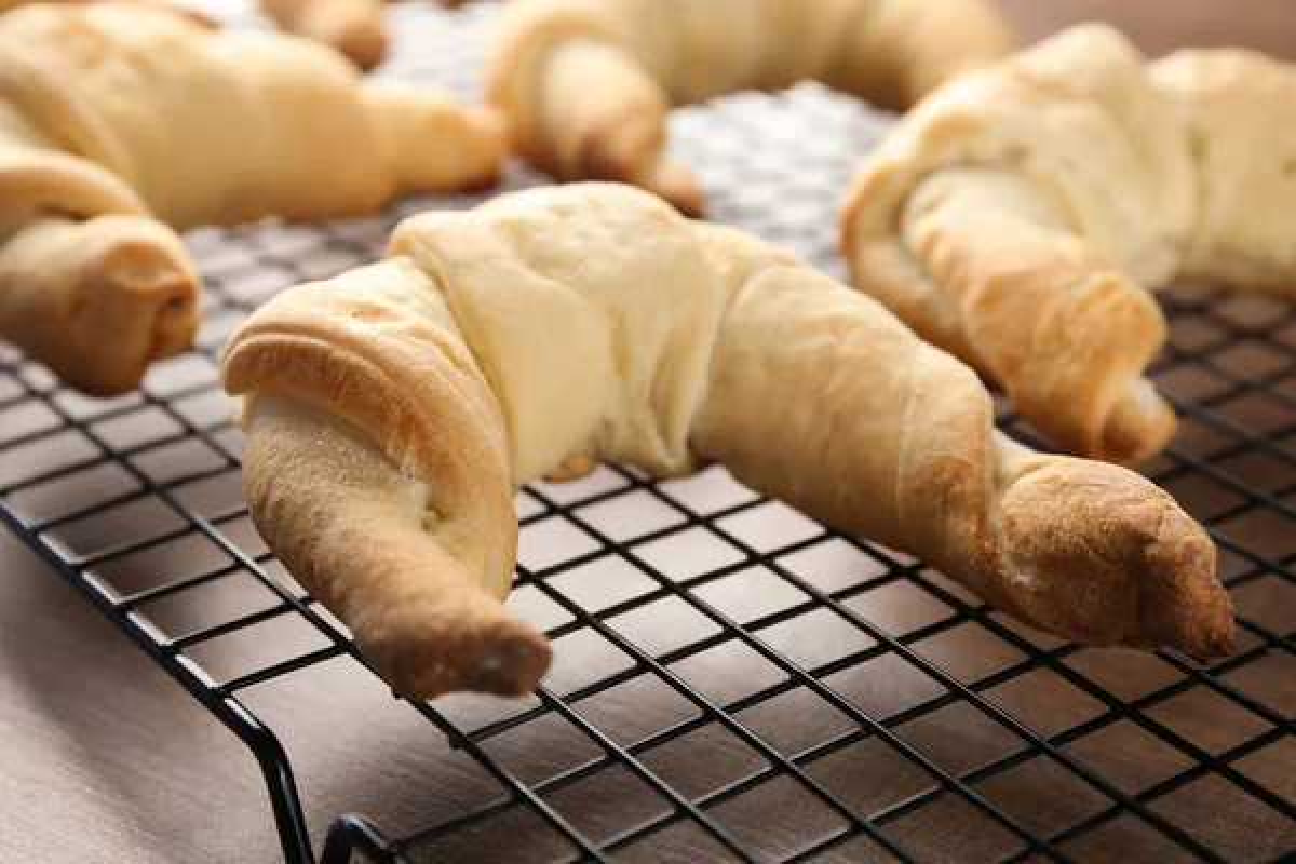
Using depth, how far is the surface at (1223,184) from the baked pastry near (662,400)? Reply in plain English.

As the crow flies, the surface at (1223,184) to the baked pastry near (662,400) is 12.9 centimetres.

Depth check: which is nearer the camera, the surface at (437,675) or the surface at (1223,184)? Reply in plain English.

In this photo, of the surface at (437,675) and the surface at (1223,184), the one closer to the camera is the surface at (437,675).

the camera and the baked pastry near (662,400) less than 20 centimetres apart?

No

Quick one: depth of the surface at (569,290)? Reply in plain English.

The distance between the lens and the surface at (569,290) is 34.5 centimetres.

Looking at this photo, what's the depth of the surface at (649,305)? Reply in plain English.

Relative to the camera, the surface at (649,305) sits at a depth of 35.2 centimetres.

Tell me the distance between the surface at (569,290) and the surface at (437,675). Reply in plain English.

A straight line from the surface at (569,290) to the surface at (437,675) would be 8.3 centimetres long.

